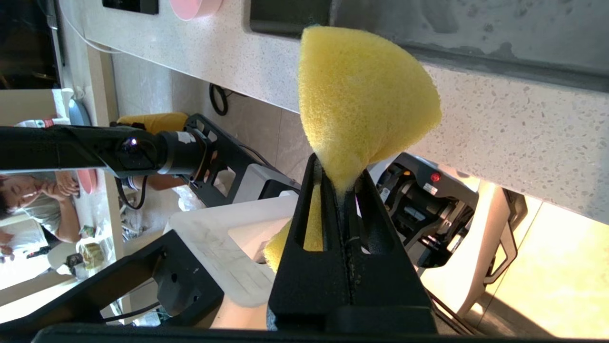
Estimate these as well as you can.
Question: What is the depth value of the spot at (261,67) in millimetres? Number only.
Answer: 488

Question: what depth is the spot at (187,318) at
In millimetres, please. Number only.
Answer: 246

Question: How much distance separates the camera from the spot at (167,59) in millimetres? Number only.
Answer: 678

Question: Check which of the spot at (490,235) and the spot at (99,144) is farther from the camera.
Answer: spot at (490,235)

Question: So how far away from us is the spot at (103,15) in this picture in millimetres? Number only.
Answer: 854

